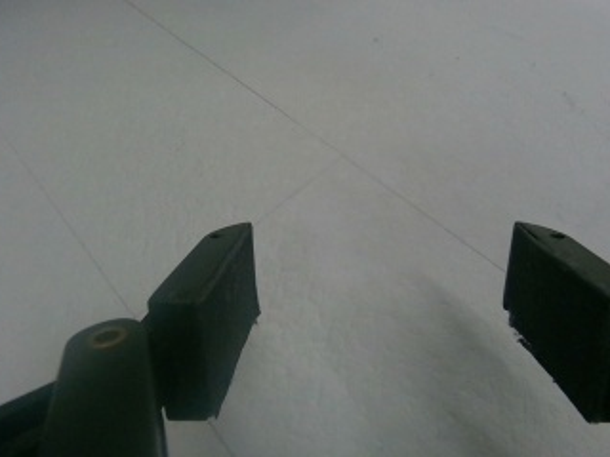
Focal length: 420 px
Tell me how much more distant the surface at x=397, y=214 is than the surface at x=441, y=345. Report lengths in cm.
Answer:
2.6
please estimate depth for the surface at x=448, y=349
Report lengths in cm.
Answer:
12.0
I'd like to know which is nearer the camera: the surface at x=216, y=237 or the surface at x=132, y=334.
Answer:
surface at x=132, y=334
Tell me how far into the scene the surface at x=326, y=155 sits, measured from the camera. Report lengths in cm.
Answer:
16.7
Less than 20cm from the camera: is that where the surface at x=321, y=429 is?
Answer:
Yes.
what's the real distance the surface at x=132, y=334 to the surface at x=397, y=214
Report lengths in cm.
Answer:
10.2
